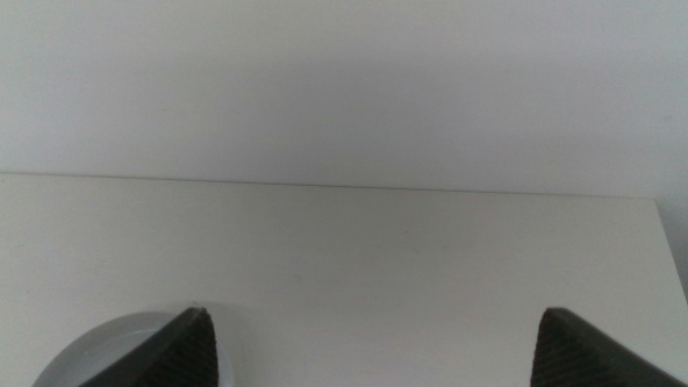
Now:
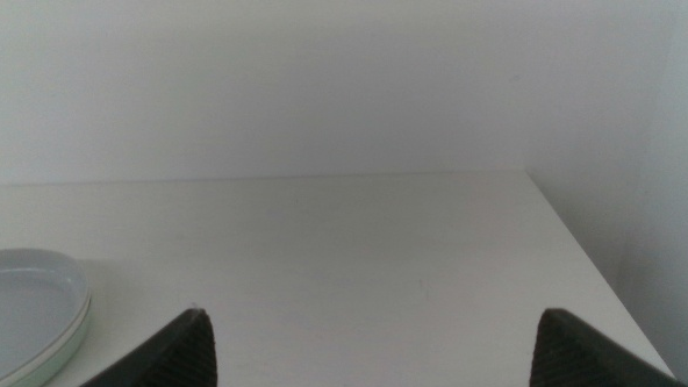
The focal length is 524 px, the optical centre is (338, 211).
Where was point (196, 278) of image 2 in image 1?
[321, 344]
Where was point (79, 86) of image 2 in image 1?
[192, 106]
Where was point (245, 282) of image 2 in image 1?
[365, 356]
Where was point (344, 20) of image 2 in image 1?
[478, 54]
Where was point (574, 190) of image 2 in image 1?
out of view
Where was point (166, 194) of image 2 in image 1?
[279, 208]
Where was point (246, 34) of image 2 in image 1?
[366, 65]
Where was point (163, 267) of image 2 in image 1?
[289, 324]
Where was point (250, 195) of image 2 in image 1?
[361, 217]
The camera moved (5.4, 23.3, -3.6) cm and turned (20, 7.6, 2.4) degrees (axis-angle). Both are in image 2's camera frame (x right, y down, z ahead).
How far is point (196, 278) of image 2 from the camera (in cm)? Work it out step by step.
In image 1: (321, 344)
Lens distortion: small
Without the rotation = (321, 344) rotated by (-20, -7.6, -2.4) degrees = (252, 574)
Disparity in y = 574 - 278 = 296 px
Pixels from centre = 574 - 211 = 363 px
Depth = (focal length * move down - pixels from centre * move ahead) / disparity = (524 * 23.3 - 363 * (-3.6)) / 296 = (12209.2 - (-1306.8)) / 296 = 13516 / 296 = 45.7 cm
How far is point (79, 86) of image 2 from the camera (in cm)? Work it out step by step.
In image 1: (192, 106)
Lens distortion: small
Without the rotation = (192, 106) rotated by (-20, -7.6, -2.4) degrees = (114, 299)
Disparity in y = 299 - 86 = 213 px
Pixels from centre = 299 - 211 = 88 px
Depth = (focal length * move down - pixels from centre * move ahead) / disparity = (524 * 23.3 - 88 * (-3.6)) / 213 = (12209.2 - (-316.8)) / 213 = 12526 / 213 = 58.8 cm
